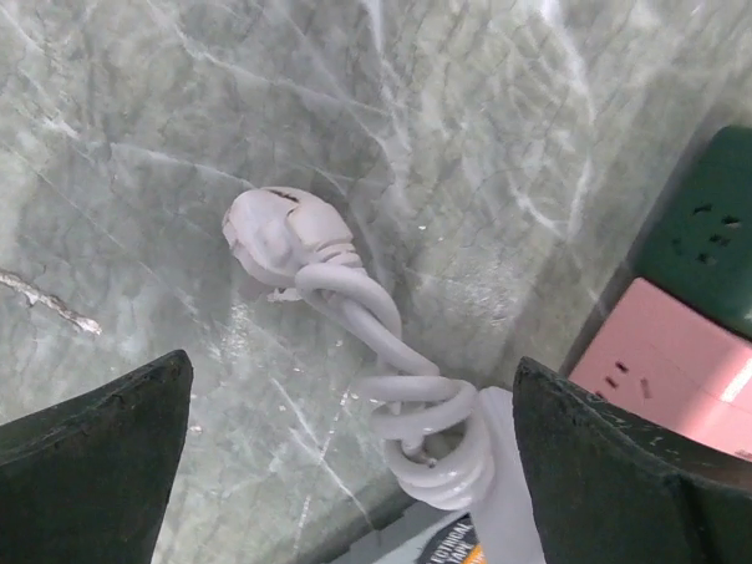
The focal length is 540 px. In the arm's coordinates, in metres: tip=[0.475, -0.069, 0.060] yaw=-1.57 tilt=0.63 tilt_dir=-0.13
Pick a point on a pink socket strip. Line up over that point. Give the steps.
Pink socket strip: at (707, 385)
Going straight down, the gripper lands at: (345, 317)
Error right in the picture ≈ 0.099 m
Error up in the picture ≈ -0.004 m
Picture right, in the arm's axes = (cos(yaw), sin(yaw)) = (cos(-1.57), sin(-1.57)) = (0.001, -1.000)
Picture up, in the arm's axes = (-sin(yaw), cos(yaw)) = (1.000, 0.001)
Move = error right · picture right + error up · picture up = 0.099 · (0.001, -1.000) + (-0.004) · (1.000, 0.001) = (-0.004, -0.099) m
Target = tip + move = (0.475, -0.069) + (-0.004, -0.099) = (0.471, -0.168) m
Length of the move = √((-0.004)² + (-0.099)²) = 0.099 m
Lined up before moving (within 0.02 m)? 0.099 ≥ 0.02, so no
